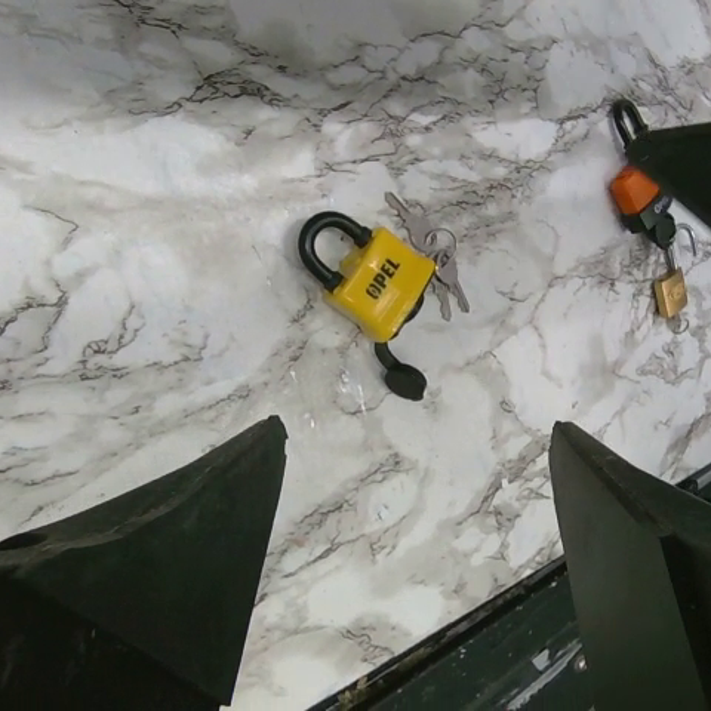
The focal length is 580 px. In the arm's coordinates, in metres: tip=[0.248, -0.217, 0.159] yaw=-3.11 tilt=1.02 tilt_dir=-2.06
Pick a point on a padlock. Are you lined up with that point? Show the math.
Padlock: at (376, 288)
Spot straight below the gripper: (223, 393)
Gap right in the image ≈ 0.065 m
Gap up in the image ≈ 0.049 m
Image right, in the arm's axes = (cos(yaw), sin(yaw)) = (cos(-3.11), sin(-3.11)) = (-1.000, -0.032)
Image up, in the arm's axes = (-sin(yaw), cos(yaw)) = (0.032, -1.000)
Move = gap right × image right + gap up × image up = 0.065 × (-1.000, -0.032) + 0.049 × (0.032, -1.000) = (-0.063, -0.051) m
New position = tip + move = (0.248, -0.217) + (-0.063, -0.051) = (0.185, -0.268) m
Length of the move = √((-0.063)² + (-0.051)²) = 0.081 m
Lined up (within 0.02 m)? 0.081 ≥ 0.02, so no
